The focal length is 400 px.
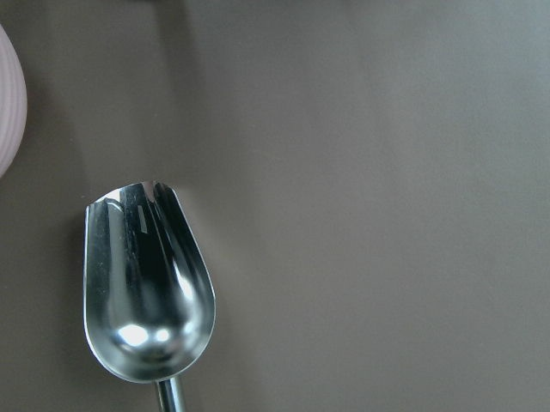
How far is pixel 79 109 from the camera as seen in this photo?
0.322m

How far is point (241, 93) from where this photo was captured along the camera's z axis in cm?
32.3

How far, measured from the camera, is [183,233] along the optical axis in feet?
1.010

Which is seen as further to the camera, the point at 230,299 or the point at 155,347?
the point at 230,299

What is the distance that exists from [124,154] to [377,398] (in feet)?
0.962

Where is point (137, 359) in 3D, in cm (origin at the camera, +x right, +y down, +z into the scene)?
(-10.2, 11.5, 29.5)

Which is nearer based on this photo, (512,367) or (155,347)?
(155,347)

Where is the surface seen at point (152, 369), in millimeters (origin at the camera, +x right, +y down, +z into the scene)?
(-90, 120, 290)

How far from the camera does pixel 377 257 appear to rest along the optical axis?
0.330 meters

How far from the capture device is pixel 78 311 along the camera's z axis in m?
0.328

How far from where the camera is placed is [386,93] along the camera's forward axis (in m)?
0.325

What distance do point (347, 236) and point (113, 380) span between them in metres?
0.229

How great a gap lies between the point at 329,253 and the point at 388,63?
0.163 meters

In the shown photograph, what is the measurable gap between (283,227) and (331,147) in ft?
0.253

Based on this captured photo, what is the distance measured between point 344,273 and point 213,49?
0.212 m

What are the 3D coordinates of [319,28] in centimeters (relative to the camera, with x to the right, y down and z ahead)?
(3.5, -14.3, 32.2)

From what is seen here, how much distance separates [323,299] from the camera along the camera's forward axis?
0.331 m

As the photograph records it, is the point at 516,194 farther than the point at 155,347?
Yes

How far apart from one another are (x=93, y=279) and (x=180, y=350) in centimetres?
8.6

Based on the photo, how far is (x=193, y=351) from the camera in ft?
0.961

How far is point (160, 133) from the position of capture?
0.323m
